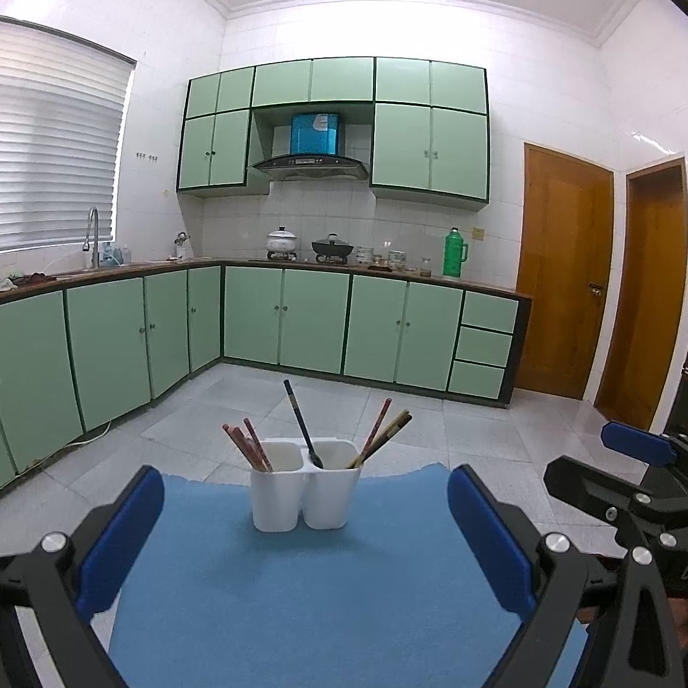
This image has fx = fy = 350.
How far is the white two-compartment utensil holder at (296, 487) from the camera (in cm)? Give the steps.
Physical size ~ 14.0 cm
Opposite edges: (250, 485), (355, 483)
Size in pixels = sqrt((355 - 250)**2 + (485 - 483)**2) = 105 px
Depth = focal length * physical size / size in pixels = 350 * 14.0 / 105 = 46.7 cm
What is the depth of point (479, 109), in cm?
166.7
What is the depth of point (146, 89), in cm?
178.3
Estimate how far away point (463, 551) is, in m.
0.442
